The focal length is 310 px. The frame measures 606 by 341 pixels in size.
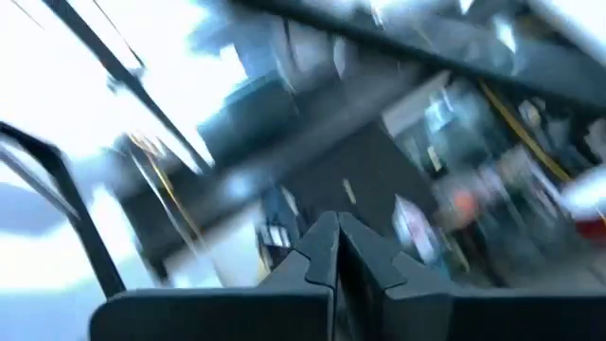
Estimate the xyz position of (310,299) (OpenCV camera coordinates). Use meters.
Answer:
(0.000, 0.015, 0.035)

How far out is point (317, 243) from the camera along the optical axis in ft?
0.260

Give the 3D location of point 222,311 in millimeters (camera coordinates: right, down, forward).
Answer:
(-10, 16, 35)

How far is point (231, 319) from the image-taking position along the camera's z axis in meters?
0.036

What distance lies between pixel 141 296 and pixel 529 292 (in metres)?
0.045

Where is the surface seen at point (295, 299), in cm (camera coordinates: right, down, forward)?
(-0.2, 1.5, 3.5)

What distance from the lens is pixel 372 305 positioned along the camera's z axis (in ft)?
0.213

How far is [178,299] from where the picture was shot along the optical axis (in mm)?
35

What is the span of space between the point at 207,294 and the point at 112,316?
0.012 m

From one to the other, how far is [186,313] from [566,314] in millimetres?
45

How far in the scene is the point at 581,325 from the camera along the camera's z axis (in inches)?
1.42

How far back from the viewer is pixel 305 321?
3.6cm

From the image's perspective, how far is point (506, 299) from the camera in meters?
0.035

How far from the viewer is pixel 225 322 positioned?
3.6cm

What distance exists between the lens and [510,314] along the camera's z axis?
36 millimetres
